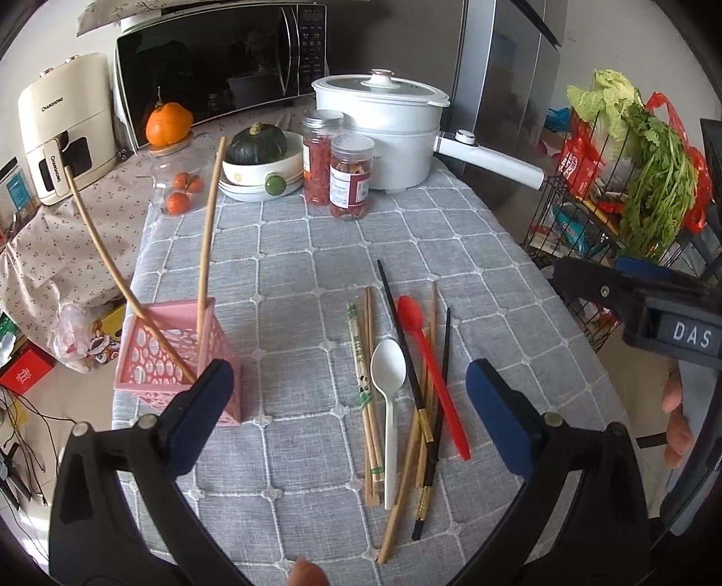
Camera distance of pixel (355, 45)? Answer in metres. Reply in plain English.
The distance between the lens and pixel (355, 45) is 0.569 metres.
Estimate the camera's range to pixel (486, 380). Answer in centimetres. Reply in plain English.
The distance from the camera to pixel (486, 380) is 9.0 centimetres.
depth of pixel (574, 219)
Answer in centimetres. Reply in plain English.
Looking through the camera, pixel (574, 219) is about 36.0 centimetres away.
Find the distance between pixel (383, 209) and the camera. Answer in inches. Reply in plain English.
The camera sees pixel (383, 209) at a depth of 16.6 inches.
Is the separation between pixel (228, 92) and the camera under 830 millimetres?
Yes
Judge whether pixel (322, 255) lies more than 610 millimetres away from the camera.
No
